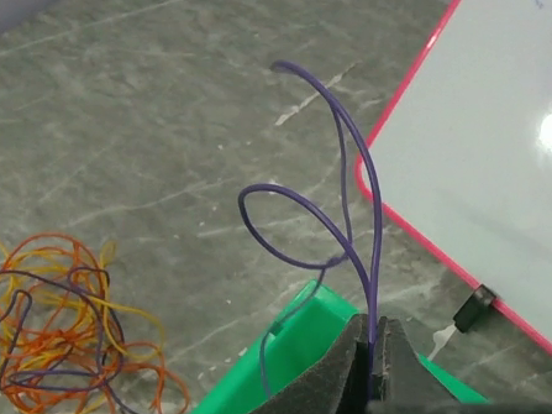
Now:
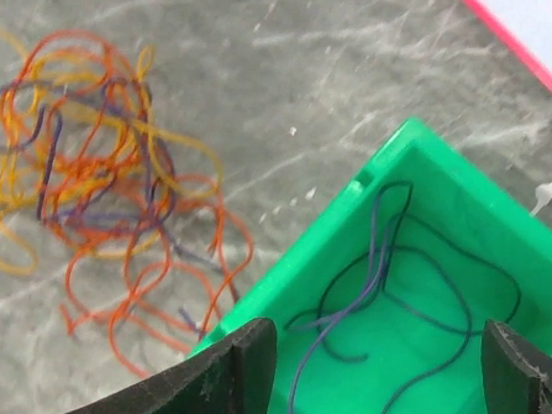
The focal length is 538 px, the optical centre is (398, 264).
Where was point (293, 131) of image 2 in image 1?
[228, 302]
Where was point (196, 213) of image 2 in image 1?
[142, 375]
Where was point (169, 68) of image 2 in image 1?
[127, 258]
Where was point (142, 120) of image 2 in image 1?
[100, 298]
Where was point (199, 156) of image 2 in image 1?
[147, 327]
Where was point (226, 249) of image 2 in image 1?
[165, 405]
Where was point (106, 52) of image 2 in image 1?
[75, 248]
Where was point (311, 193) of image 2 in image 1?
[243, 352]
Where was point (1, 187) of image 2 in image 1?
out of view
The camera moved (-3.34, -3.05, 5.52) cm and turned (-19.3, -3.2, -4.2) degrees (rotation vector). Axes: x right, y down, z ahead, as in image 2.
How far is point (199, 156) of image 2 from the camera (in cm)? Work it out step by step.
Same point in image 1: (147, 327)
Lens distortion: small
With the camera's turn undone = (147, 327) rotated by (19.3, 3.2, 4.2) degrees = (180, 127)
Parallax in y = 127 - 156 = -29 px
Pixels from centre = 127 - 264 = -137 px
Depth = (focal length * move down - pixels from centre * move ahead) / parallax = (538 * (-3.05) - (-137) * 5.52) / (-29) = (-1640.9 - (-756.24)) / (-29) = -884.66 / (-29) = 30.5 cm
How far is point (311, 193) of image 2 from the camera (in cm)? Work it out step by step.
Same point in image 1: (243, 352)
Lens distortion: small
With the camera's turn undone = (243, 352) rotated by (19.3, 3.2, 4.2) degrees = (275, 159)
Parallax in x = 275 - 311 = -36 px
Pixels from centre = 275 - 398 = -123 px
Depth = (focal length * move right - pixels from centre * move ahead) / parallax = (538 * (-3.34) - (-123) * 5.52) / (-36) = (-1796.92 - (-678.96)) / (-36) = -1117.96 / (-36) = 31.1 cm
